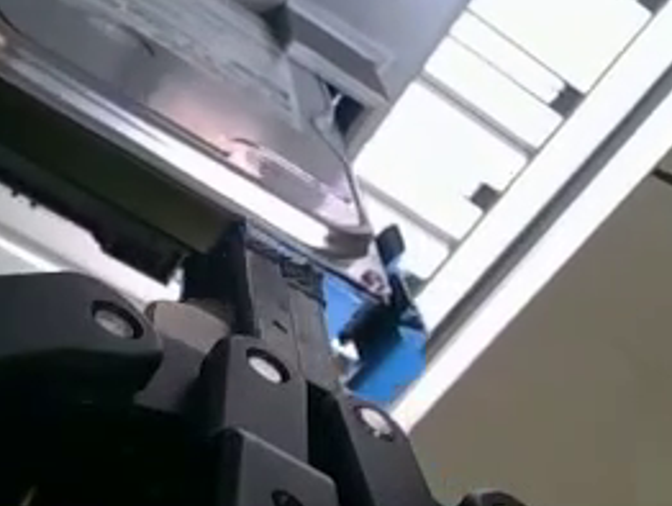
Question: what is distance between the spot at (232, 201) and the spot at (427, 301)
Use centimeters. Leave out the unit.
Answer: 20.2

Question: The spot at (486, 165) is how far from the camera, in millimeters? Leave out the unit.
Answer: 347

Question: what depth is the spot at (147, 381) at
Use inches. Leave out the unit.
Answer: 4.1

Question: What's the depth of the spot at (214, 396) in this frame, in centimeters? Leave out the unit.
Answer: 10.7

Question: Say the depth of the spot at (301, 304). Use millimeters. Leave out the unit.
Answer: 148

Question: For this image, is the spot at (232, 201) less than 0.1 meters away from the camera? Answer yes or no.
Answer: No

